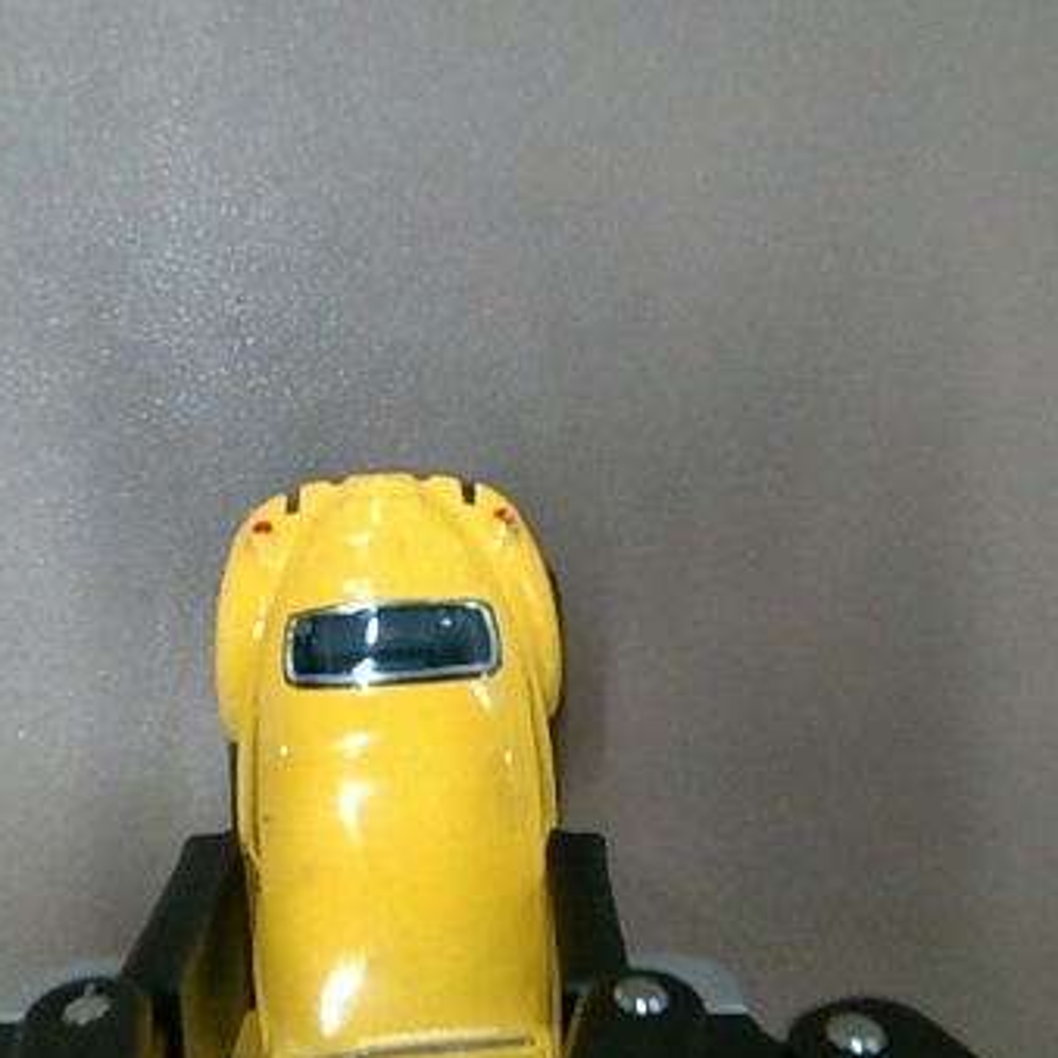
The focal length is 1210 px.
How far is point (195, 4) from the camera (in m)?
0.18
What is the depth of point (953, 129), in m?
0.19
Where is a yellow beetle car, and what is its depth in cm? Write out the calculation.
Pixel: (388, 603)
Edge pixels: (241, 834), (547, 834)
Span in pixels = 547 - 241 = 306 px
Real span ~ 3.7 cm
Depth = focal length * real span / span in pixels = 1210 * 3.7 / 306 = 14.6 cm
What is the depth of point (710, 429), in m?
0.18
